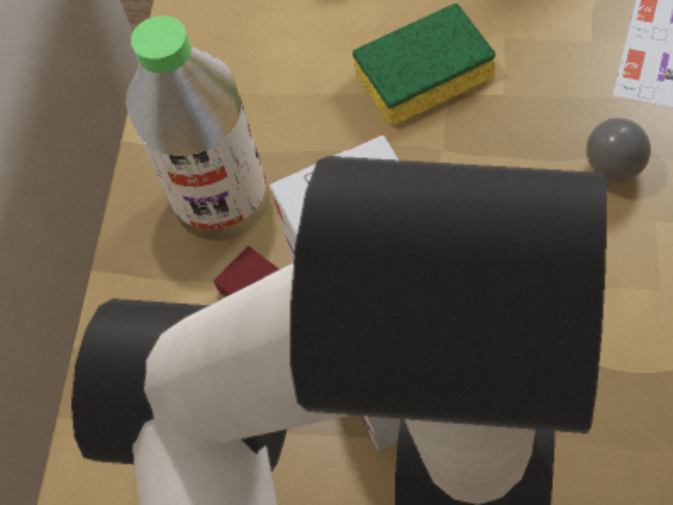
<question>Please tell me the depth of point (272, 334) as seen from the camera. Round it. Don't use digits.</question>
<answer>Thirty centimetres</answer>
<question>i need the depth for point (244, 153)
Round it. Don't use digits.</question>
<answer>Seventy centimetres</answer>
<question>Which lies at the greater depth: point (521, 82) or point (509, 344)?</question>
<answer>Point (521, 82)</answer>
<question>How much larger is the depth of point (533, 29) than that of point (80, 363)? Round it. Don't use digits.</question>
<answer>Forty-one centimetres</answer>
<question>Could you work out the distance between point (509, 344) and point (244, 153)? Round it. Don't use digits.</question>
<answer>Forty-eight centimetres</answer>
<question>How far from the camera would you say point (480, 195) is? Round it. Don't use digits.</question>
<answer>Twenty-four centimetres</answer>
